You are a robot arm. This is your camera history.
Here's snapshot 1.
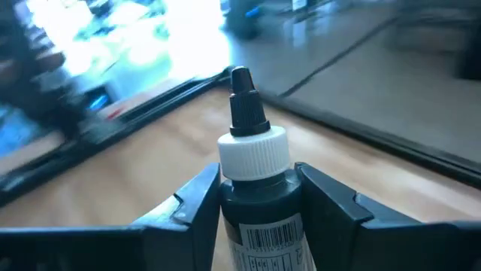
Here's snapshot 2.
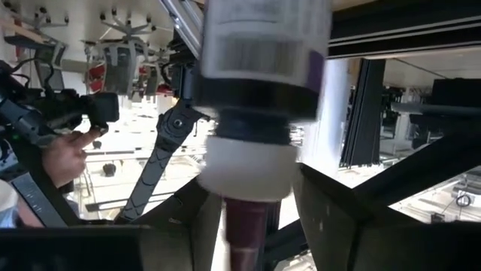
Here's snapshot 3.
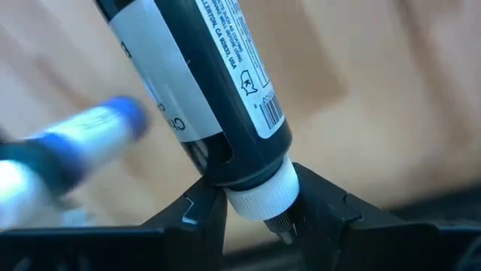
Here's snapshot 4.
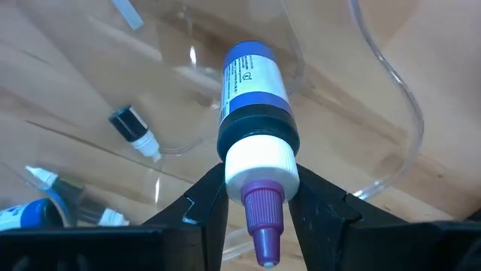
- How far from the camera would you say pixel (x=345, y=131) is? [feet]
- 0.7 ft
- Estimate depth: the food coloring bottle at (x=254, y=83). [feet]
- 0.3 ft
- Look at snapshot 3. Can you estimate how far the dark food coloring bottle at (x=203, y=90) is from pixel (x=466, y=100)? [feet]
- 0.5 ft
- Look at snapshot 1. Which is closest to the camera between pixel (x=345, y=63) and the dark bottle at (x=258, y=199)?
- the dark bottle at (x=258, y=199)
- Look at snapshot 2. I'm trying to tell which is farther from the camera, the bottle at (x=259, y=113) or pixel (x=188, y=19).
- pixel (x=188, y=19)
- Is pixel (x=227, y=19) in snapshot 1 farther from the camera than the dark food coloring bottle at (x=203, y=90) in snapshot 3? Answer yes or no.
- yes
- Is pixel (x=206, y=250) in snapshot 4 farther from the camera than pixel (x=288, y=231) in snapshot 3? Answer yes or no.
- no
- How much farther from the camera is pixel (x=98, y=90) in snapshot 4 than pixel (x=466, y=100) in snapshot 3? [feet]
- 0.2 ft
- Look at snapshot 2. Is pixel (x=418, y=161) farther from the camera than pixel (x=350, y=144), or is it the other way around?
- pixel (x=350, y=144)
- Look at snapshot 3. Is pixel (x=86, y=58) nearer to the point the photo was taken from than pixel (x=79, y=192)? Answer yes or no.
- yes
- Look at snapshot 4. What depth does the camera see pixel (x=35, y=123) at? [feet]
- 0.6 ft
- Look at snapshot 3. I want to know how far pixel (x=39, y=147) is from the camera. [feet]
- 0.4 ft
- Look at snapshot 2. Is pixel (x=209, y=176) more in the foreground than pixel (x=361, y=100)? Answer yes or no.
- yes
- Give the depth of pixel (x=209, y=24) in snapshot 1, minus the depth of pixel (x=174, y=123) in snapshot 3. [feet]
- 11.5 ft
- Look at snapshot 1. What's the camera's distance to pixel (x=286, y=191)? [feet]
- 0.3 ft
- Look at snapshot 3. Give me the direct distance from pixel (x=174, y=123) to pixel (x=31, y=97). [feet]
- 0.6 ft
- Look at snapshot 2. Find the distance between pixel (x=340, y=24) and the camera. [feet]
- 0.6 ft
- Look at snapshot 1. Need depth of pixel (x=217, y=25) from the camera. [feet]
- 11.9 ft
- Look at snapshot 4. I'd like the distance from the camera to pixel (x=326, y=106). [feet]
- 0.7 ft
